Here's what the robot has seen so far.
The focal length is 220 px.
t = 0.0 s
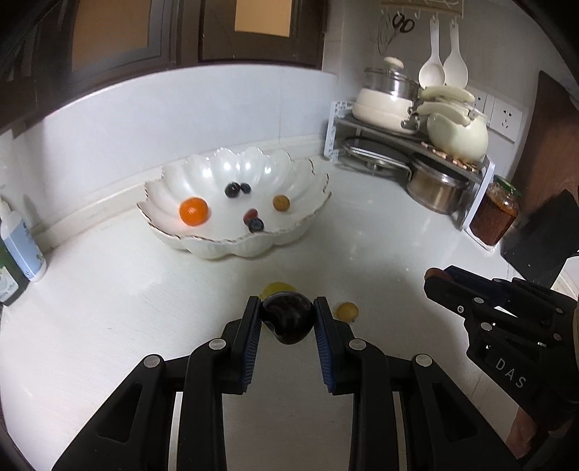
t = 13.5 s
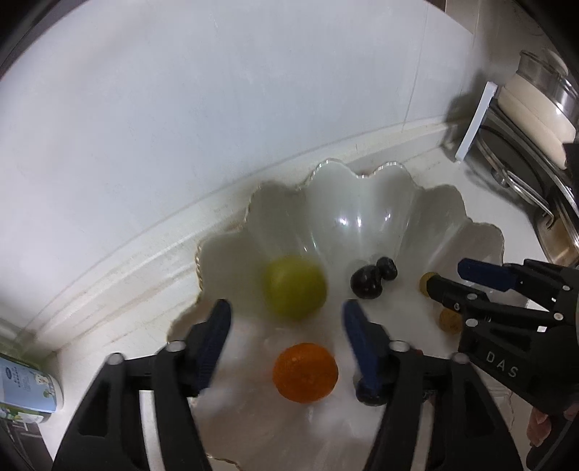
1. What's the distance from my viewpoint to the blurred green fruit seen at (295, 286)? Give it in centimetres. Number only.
15.3
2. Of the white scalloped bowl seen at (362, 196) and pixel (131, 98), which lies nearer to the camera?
pixel (131, 98)
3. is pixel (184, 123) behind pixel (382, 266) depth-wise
no
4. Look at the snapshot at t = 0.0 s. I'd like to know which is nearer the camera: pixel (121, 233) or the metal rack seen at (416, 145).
pixel (121, 233)
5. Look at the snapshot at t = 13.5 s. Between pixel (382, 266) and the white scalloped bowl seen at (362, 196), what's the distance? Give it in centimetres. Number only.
6.3
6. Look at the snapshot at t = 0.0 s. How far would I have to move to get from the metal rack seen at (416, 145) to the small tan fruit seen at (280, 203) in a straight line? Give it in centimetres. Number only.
31.1
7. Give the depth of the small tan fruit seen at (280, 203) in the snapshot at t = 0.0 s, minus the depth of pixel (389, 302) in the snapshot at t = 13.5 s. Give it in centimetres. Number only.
16.5
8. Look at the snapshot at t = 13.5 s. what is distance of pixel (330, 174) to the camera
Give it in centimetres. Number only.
17.6
